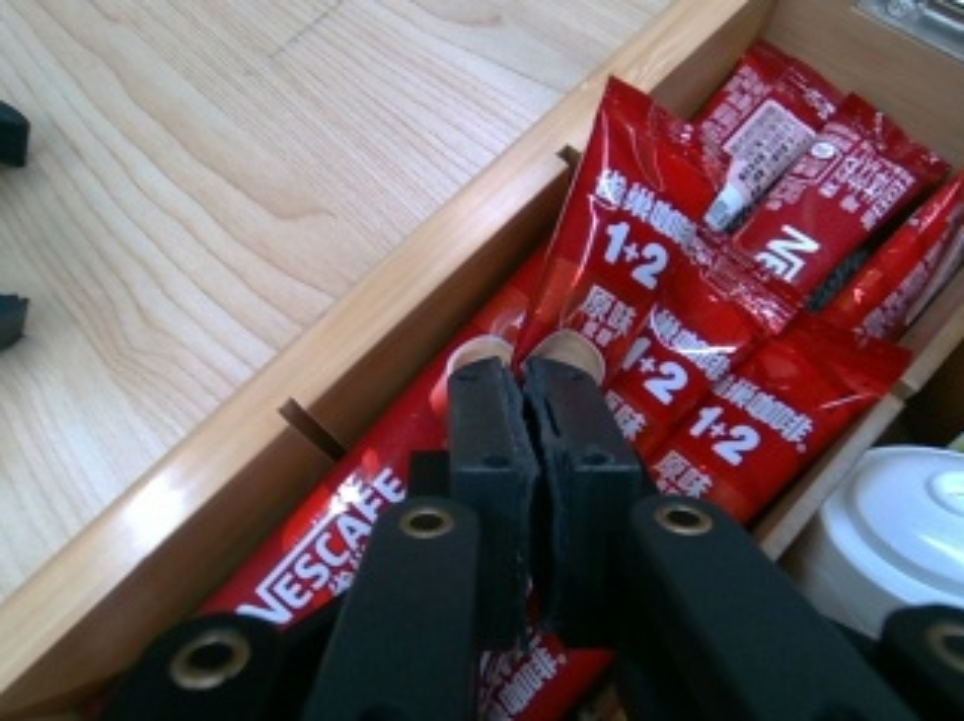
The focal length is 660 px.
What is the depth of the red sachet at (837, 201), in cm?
13.7
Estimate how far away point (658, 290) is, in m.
0.116
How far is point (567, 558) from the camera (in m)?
0.076
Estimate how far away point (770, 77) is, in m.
0.150
